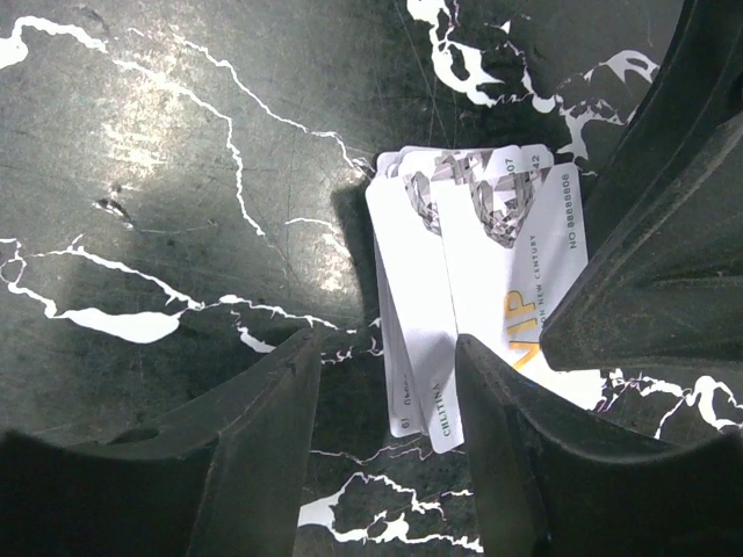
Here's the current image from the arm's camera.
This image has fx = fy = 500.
forward reach from the jaw tips to the credit cards at pixel (489, 267): 21 mm.
left or right from the gripper to the credit cards at pixel (489, 267): Right.
